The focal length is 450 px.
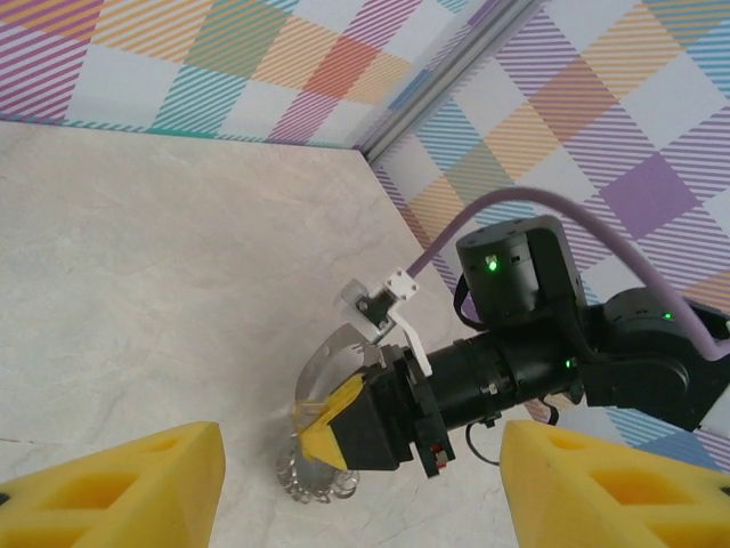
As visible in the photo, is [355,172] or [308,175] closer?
[308,175]

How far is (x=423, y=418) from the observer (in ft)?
0.930

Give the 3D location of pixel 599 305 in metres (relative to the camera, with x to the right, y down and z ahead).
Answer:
(0.172, 0.021, 0.317)

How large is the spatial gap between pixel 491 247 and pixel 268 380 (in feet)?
0.769

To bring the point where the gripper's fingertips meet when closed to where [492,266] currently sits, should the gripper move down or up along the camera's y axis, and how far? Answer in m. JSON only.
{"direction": "up", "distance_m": 0.041}

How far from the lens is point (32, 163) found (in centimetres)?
36.8

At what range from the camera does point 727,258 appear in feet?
1.894

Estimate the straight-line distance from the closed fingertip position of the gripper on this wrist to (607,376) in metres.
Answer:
0.230

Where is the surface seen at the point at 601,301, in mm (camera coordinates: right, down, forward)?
(367, 40, 672)

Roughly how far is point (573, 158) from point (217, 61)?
1.665ft

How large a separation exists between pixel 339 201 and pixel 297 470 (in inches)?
15.71

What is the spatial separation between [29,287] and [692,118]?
2.444 feet

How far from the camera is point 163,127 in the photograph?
504 millimetres

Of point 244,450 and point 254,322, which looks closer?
point 244,450

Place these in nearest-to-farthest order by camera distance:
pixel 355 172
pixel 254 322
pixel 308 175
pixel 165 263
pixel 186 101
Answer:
pixel 165 263, pixel 254 322, pixel 186 101, pixel 308 175, pixel 355 172

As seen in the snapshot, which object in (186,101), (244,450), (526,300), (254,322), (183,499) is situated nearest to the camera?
(183,499)

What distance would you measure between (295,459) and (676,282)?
0.571 meters

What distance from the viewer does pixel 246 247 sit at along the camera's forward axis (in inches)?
18.89

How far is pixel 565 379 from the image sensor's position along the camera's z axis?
0.992ft

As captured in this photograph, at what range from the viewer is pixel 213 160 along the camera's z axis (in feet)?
1.704

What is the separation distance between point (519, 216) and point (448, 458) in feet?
1.708

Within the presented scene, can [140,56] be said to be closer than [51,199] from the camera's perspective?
No

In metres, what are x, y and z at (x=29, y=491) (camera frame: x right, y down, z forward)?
(-0.048, 0.032, 0.065)

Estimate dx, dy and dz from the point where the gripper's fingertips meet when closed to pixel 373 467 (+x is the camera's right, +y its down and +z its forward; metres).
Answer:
(0.010, 0.096, 0.213)

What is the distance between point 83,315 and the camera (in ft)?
1.084

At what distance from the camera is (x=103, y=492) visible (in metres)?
0.072

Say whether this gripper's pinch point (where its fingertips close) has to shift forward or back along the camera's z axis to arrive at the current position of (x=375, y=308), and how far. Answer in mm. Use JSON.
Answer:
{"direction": "forward", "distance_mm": 205}
